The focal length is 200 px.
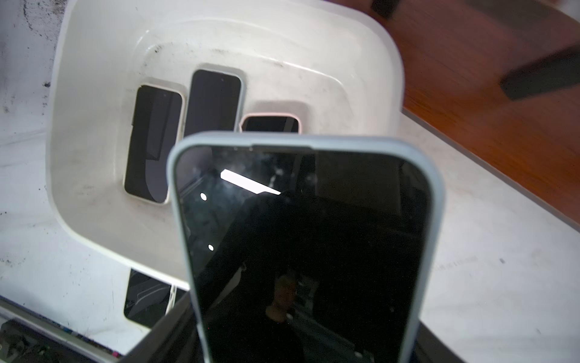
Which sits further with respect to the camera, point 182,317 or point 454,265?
point 454,265

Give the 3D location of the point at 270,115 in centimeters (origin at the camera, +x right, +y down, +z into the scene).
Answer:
(-2.1, -7.4, 26.3)

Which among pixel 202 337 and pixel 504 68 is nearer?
pixel 202 337

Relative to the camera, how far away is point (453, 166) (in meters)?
0.244

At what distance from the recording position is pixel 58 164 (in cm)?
24.4

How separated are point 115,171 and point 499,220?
20.31 inches

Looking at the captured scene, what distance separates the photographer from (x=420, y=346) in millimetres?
62

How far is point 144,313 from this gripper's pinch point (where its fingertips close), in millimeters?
337

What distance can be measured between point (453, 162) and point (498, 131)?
49 mm

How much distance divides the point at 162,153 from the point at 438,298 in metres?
0.406

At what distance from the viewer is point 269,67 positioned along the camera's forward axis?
263 millimetres

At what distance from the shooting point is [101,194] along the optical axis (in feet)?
0.927

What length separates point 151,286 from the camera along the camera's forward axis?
304mm

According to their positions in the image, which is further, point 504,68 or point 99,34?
point 99,34

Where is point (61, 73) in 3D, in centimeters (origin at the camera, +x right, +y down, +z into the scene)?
(-25.4, -10.9, 22.8)

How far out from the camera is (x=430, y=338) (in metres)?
0.064

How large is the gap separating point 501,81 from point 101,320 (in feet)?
2.058

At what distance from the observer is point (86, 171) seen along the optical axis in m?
0.271

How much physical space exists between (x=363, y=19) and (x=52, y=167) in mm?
365

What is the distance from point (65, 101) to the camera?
0.238 meters

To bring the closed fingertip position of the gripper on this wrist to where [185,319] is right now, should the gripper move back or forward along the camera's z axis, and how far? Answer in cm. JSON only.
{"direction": "back", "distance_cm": 2.5}

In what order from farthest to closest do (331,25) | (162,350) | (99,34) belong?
(99,34), (331,25), (162,350)

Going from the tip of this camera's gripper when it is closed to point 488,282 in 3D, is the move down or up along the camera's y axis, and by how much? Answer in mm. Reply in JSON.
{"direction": "down", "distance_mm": 69}

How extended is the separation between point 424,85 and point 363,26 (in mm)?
108

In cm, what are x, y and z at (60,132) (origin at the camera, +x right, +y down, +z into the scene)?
(-26.8, -5.0, 24.1)

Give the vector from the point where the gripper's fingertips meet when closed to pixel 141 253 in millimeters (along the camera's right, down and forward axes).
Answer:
(-164, 29, 133)

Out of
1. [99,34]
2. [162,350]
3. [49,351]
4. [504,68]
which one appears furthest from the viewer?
[49,351]
